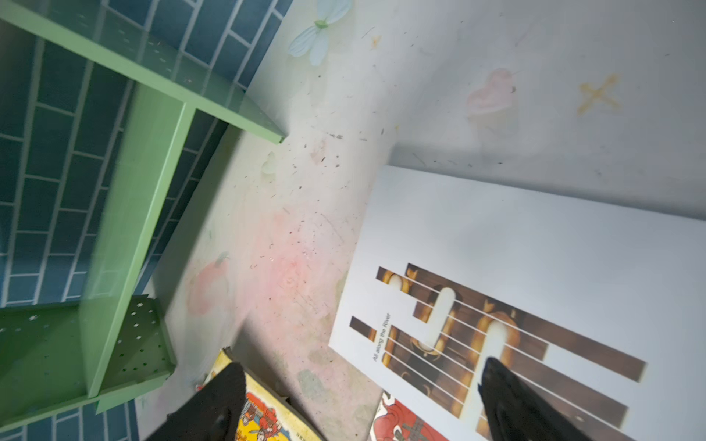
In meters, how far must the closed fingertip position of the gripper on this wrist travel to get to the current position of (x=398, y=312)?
0.122

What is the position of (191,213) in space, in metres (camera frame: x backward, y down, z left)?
(-0.528, -0.030, 0.353)

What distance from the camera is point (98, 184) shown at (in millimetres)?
440

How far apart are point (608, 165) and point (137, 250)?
472 mm

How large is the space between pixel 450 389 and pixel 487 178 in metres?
0.156

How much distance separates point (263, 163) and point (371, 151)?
0.199 m

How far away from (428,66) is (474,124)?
0.076 m

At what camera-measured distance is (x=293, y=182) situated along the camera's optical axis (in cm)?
34.4

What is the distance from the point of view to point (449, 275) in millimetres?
190

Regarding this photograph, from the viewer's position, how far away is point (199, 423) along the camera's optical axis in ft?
0.223

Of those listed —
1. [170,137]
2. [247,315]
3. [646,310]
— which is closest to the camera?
[646,310]

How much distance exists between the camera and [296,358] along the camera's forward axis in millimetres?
313

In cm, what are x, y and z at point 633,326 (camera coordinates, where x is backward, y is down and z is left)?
(-13.7, 5.0, -15.3)

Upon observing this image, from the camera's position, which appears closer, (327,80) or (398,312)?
(398,312)

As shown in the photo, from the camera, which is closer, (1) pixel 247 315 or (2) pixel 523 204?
(2) pixel 523 204

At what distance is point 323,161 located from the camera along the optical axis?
31.4 centimetres

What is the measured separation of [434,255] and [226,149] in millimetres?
430

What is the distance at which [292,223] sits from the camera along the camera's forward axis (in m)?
0.339

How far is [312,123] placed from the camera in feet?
1.085

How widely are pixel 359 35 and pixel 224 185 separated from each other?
1.064ft

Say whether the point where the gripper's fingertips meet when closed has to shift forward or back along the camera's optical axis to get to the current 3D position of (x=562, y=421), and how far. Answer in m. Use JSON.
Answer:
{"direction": "back", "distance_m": 0.031}

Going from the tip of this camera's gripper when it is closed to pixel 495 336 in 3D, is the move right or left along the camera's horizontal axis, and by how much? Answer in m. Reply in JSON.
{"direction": "right", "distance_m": 0.095}

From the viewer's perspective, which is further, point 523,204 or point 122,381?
point 122,381

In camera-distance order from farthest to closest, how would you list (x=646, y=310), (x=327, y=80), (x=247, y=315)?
1. (x=247, y=315)
2. (x=327, y=80)
3. (x=646, y=310)

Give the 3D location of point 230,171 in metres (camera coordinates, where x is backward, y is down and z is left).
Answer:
(-0.444, -0.095, 0.226)

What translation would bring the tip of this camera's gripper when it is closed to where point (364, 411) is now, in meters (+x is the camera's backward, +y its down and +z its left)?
(-0.158, 0.124, -0.008)

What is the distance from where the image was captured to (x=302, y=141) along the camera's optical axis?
0.339 meters
